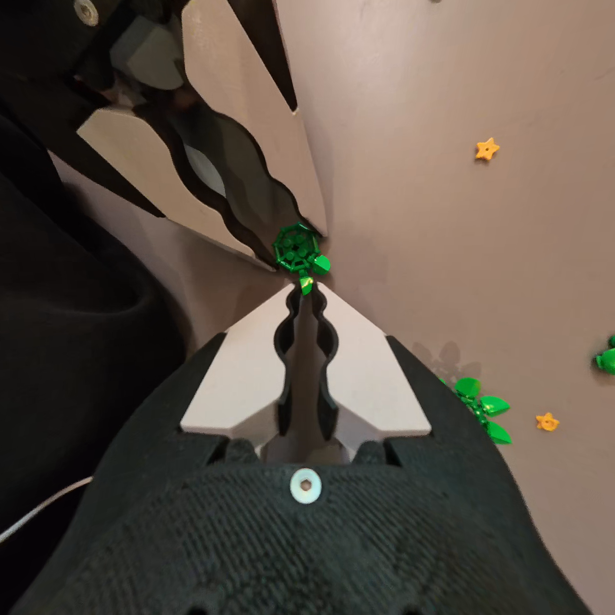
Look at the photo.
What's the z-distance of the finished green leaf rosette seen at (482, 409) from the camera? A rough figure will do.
I'd estimate 13 cm.

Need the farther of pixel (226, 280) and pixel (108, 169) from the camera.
Pixel (226, 280) is the farther one.

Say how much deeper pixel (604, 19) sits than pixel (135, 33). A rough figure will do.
My estimate is 2 cm.

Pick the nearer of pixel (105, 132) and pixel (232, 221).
Pixel (105, 132), it seems.

